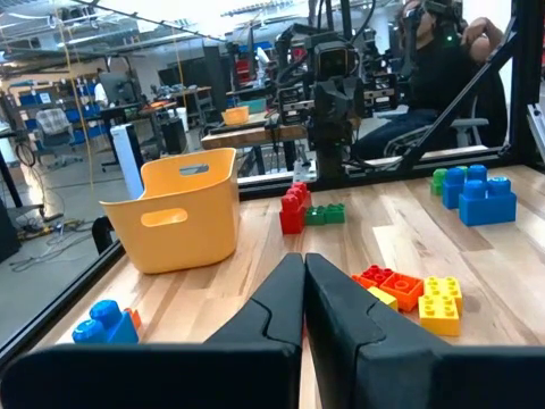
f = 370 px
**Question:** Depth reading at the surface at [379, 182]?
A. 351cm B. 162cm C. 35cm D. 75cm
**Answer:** D

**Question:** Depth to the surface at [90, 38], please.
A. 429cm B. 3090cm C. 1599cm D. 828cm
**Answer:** A

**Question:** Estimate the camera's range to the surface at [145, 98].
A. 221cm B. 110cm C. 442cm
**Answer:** C

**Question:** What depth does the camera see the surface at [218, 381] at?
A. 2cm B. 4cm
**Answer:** B

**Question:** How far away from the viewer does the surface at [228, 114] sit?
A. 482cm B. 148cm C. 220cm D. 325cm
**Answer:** C

